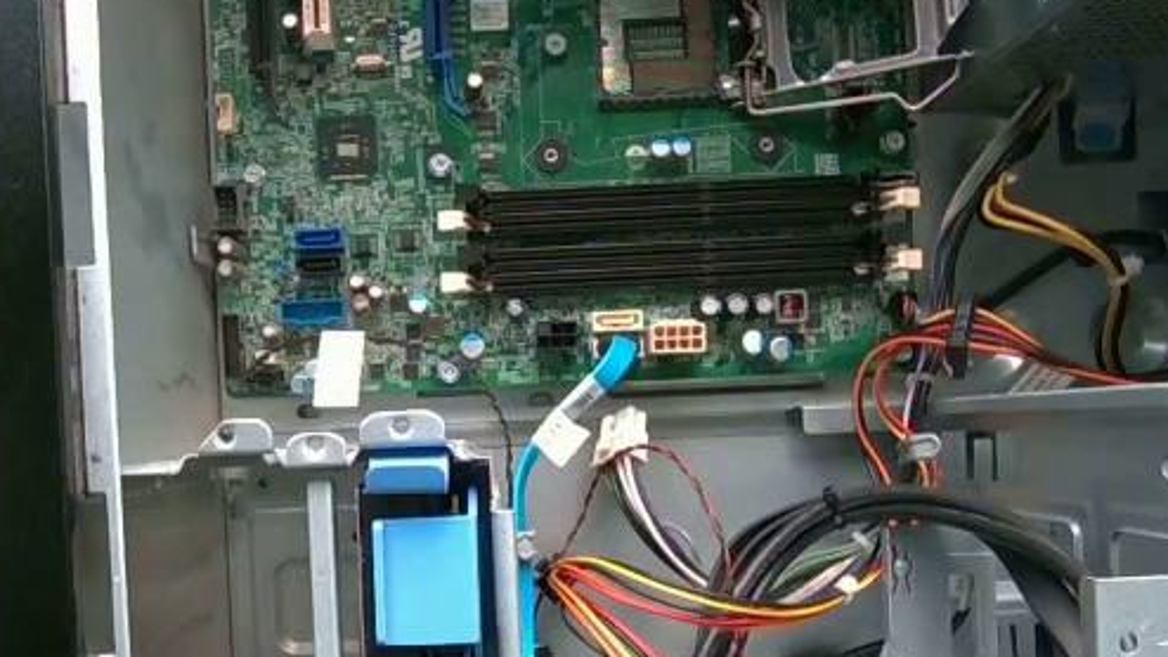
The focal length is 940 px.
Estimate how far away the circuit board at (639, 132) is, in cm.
32.7
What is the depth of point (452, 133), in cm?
32.8
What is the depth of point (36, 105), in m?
0.174
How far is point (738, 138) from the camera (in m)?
0.324
